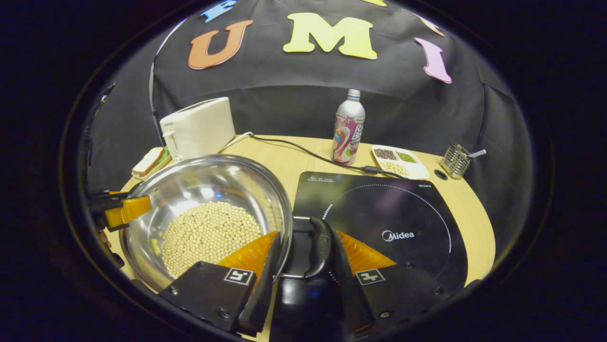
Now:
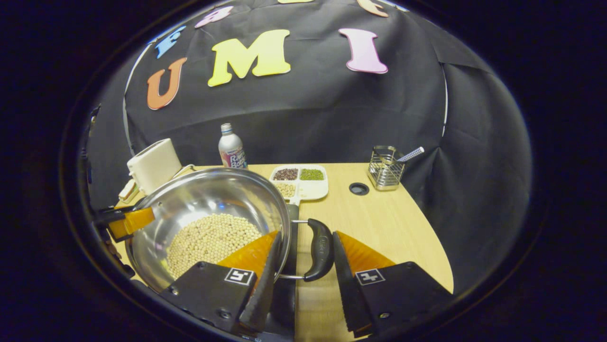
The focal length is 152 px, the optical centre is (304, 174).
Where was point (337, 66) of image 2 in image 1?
[416, 68]
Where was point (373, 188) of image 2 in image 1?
[448, 175]
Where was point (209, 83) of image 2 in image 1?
[285, 48]
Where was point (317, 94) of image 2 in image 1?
[399, 86]
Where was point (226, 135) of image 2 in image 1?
[352, 101]
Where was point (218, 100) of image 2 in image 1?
[292, 68]
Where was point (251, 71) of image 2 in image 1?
[337, 48]
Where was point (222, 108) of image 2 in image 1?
[297, 76]
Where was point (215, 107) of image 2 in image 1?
[288, 74]
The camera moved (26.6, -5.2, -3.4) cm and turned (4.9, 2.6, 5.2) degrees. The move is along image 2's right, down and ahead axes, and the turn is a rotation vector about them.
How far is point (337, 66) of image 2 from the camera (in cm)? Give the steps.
Same point in image 1: (416, 68)
Lens distortion: too large to triangulate
Depth by eye ~ 41.8 cm
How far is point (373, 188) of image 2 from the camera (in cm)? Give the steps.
Same point in image 1: (448, 175)
Lens distortion: too large to triangulate
Depth by eye ~ 37.9 cm
